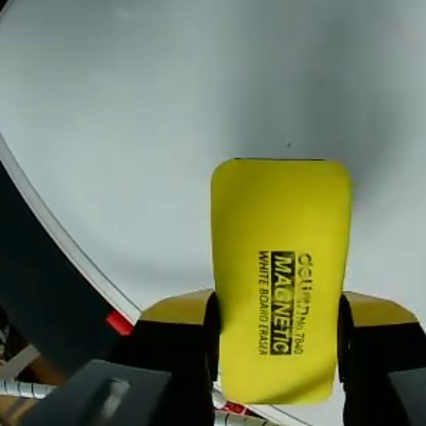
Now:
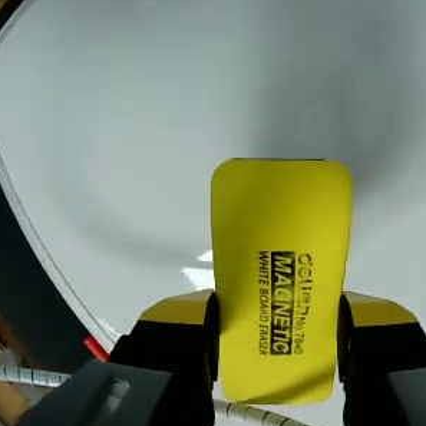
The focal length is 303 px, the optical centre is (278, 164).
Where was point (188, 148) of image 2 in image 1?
[192, 51]
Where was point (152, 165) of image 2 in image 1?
[158, 78]
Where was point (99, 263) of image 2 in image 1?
[111, 208]
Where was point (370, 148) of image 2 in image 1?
[369, 15]
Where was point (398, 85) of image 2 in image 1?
out of view
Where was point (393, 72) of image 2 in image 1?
out of view
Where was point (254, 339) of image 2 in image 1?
moved
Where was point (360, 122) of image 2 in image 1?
out of view
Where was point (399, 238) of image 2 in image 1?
out of view
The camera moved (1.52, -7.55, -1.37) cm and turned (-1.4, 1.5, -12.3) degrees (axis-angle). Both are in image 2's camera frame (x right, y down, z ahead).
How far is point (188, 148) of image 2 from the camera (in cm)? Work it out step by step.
Same point in image 1: (192, 51)
Lens distortion: too large to triangulate
Depth ≈ 18.6 cm
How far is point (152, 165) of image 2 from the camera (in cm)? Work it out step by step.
Same point in image 1: (158, 78)
Lens distortion: too large to triangulate
Depth ≈ 18.8 cm
